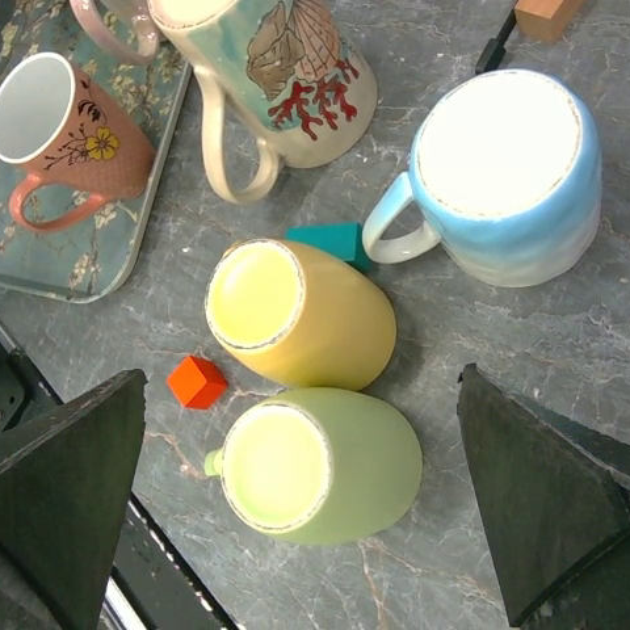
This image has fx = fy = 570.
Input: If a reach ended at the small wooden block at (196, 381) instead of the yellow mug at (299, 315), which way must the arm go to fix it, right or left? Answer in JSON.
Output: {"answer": "right"}
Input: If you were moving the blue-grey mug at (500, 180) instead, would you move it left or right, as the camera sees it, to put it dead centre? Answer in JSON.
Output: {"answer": "left"}
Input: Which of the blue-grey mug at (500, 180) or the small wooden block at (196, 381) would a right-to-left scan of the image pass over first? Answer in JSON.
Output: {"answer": "the blue-grey mug"}
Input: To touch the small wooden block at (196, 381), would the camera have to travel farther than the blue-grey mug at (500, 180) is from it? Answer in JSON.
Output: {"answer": "yes"}
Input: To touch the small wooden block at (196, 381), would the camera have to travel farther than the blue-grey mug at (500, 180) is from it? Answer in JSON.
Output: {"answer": "yes"}
